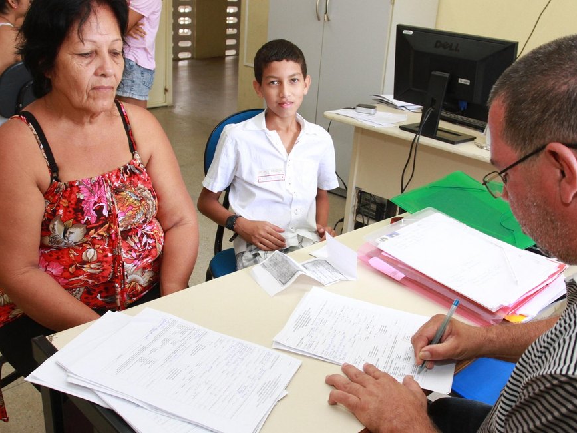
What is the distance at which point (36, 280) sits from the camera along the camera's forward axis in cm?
129

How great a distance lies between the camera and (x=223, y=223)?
1.86 meters

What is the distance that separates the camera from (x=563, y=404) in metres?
0.65

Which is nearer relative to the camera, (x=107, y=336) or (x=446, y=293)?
(x=107, y=336)

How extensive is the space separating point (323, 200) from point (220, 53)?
7365 mm

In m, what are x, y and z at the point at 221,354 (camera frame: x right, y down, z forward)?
(-0.13, 0.26, 1.01)

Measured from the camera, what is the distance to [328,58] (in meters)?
3.74

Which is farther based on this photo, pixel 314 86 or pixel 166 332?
pixel 314 86

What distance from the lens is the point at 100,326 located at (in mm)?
1067

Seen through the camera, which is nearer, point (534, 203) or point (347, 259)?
point (534, 203)

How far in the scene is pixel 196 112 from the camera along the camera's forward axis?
5.72 meters

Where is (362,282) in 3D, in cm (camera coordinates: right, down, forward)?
(18, 16, 133)

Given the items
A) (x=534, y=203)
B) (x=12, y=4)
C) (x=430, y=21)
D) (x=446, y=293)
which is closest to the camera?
(x=534, y=203)

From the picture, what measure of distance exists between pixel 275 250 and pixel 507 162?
3.29ft

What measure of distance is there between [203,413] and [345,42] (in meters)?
3.17

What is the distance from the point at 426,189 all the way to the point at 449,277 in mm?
493

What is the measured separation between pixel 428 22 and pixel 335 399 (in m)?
3.22

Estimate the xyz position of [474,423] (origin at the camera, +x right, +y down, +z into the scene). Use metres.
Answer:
(0.39, 0.44, 1.13)

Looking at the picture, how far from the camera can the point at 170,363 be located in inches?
38.2

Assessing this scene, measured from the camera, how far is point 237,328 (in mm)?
1119

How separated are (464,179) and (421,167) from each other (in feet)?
2.88

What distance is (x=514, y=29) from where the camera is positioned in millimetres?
3304

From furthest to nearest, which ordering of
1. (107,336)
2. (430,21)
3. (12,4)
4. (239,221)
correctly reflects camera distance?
1. (430,21)
2. (12,4)
3. (239,221)
4. (107,336)
